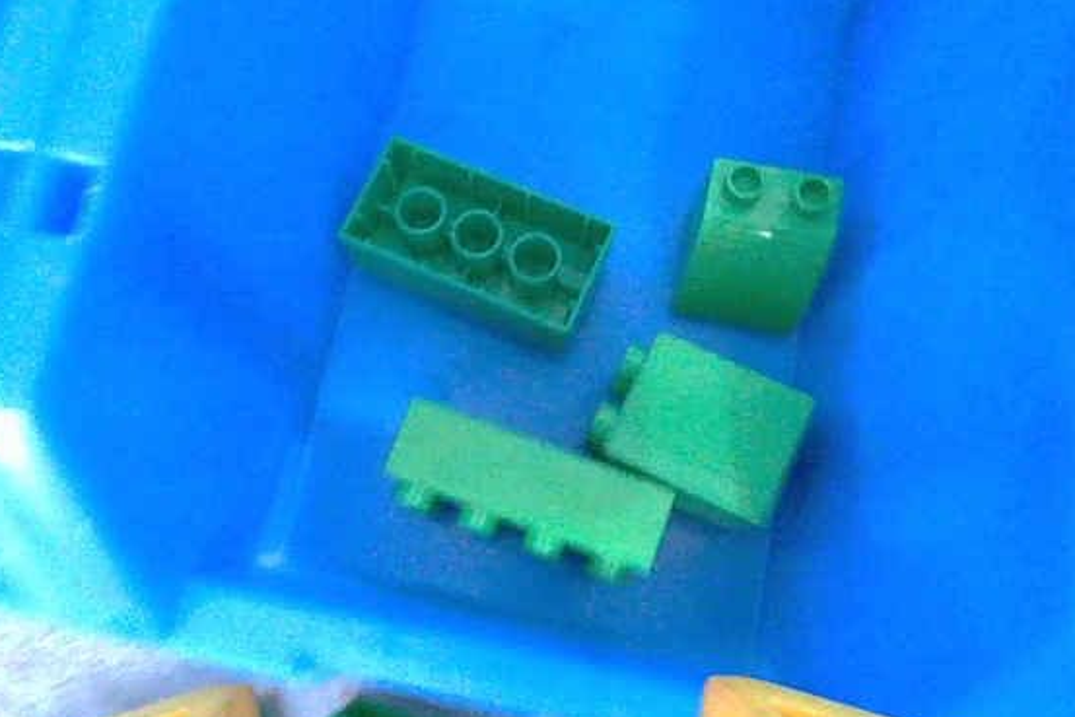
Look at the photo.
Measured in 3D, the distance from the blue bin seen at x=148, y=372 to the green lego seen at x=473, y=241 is 10.0 centimeters.
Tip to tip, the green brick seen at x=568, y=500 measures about 6.3 centimeters.
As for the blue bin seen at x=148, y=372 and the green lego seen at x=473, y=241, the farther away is the green lego.
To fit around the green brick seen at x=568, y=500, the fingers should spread 2.0 centimeters.
